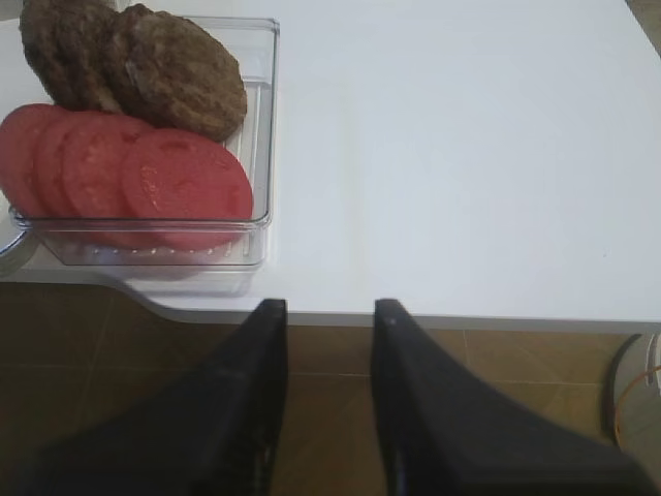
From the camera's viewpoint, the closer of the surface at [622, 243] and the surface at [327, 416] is the surface at [622, 243].
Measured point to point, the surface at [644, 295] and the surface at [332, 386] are 85 centimetres apart.
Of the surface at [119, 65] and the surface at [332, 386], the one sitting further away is the surface at [332, 386].
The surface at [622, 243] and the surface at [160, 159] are 30 centimetres apart.
